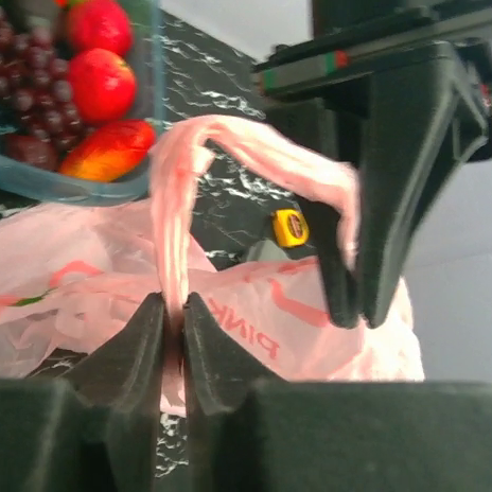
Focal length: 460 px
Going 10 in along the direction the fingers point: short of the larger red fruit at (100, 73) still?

yep

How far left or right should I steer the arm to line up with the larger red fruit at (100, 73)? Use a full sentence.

The side-to-side move that centers the gripper on the larger red fruit at (100, 73) is 7.2 cm left.

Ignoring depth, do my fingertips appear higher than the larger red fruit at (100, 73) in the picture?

Nope.

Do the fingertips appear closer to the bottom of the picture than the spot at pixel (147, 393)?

Nope.

